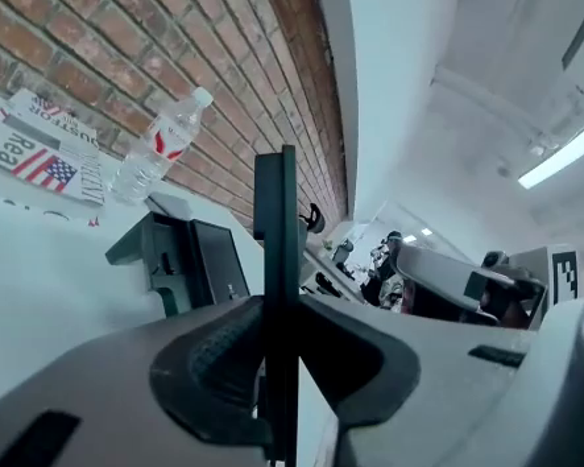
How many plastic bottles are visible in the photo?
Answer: There is one plastic bottle visible.
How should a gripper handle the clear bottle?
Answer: Grasp its body gently, without squeezing.
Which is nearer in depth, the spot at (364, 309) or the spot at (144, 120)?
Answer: spot at (364, 309)
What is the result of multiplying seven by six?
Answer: Forty-two.
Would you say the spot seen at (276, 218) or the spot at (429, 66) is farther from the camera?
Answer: spot at (429, 66)
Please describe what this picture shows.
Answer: A gripper's dark fingers extend over a white work surface holding a clear bottle, printed paper and black objects, beside a brick wall in a bright indoor space.
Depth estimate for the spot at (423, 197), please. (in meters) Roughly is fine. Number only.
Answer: 2.85
